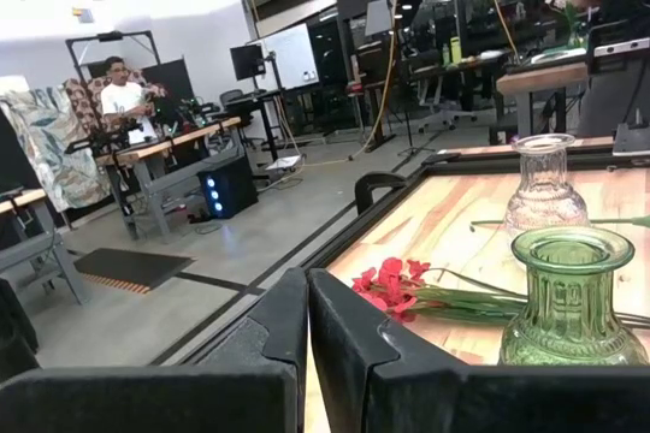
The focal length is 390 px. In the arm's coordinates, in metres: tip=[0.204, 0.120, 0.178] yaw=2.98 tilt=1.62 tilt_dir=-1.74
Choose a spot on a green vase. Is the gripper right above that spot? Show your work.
Green vase: pixel (573, 302)
Going straight down, the gripper lands: below the picture
Offset right in the picture ≈ 0.129 m
Offset up in the picture ≈ 0.077 m
Picture right, in the arm's axes = (cos(yaw), sin(yaw)) = (cos(2.98), sin(2.98)) = (-0.987, 0.161)
Picture up, in the arm's axes = (-sin(yaw), cos(yaw)) = (-0.161, -0.987)
Move = offset right × picture right + offset up × picture up = 0.129 × (-0.987, 0.161) + 0.077 × (-0.161, -0.987) = (-0.140, -0.055) m
Target = tip + move = (0.204, 0.120) + (-0.140, -0.055) = (0.064, 0.065) m
Length of the move = √((-0.140)² + (-0.055)²) = 0.150 m
Lined up (within 0.02 m)? 0.150 ≥ 0.02, so no
